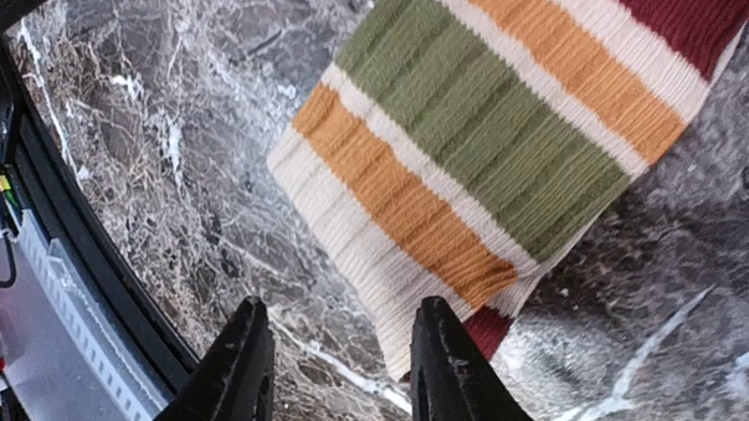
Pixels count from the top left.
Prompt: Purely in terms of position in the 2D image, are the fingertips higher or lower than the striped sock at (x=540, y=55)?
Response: Lower.

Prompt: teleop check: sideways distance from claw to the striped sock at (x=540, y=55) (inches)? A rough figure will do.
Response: 2 inches right.

